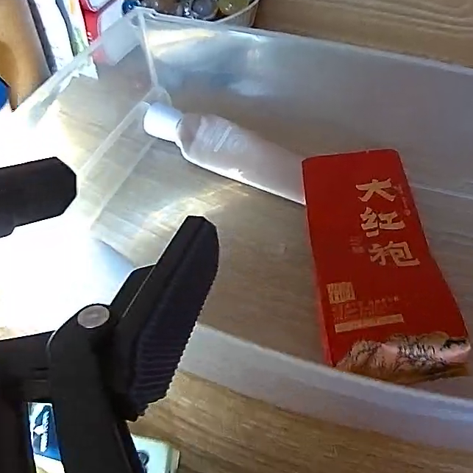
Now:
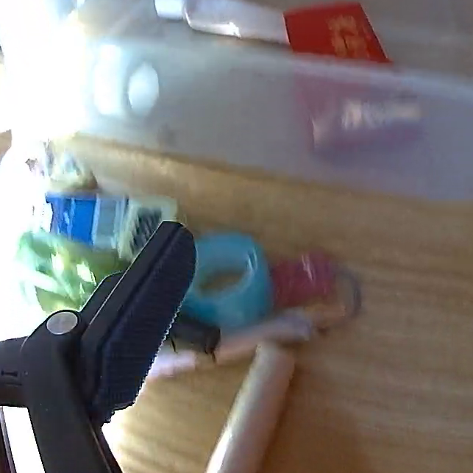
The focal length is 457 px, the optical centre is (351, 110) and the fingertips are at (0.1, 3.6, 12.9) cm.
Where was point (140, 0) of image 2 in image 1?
[128, 113]
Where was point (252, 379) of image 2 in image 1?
out of view
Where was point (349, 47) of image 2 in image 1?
[382, 222]
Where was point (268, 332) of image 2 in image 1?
out of view
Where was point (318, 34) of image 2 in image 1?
[344, 197]
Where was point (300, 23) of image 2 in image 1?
[321, 177]
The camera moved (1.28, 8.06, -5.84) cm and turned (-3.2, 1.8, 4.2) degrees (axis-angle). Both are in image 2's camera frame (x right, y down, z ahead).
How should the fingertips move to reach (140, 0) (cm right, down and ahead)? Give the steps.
In image 1: (128, 113)
Lens distortion: too large to triangulate
Depth by eye ≈ 31.1 cm
Right of the camera ≈ -15.9 cm
Down from the camera ≈ -8.3 cm
Offset = (right, down, depth) - fingertips = (-15.9, -8.3, 31.1) - (0.1, 3.6, 12.9) = (-16.0, -11.9, 18.2) cm
Between the fingers? no
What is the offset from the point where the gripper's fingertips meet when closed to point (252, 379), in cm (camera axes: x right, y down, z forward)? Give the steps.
In image 1: out of view, so can't triangulate
Depth by eye ≈ 13.9 cm
Right of the camera ≈ -3.5 cm
Down from the camera ≈ 9.6 cm
Offset = (right, down, depth) - fingertips = (-3.5, 9.6, 13.9) - (0.1, 3.6, 12.9) = (-3.6, 6.0, 1.0) cm
Between the fingers? no
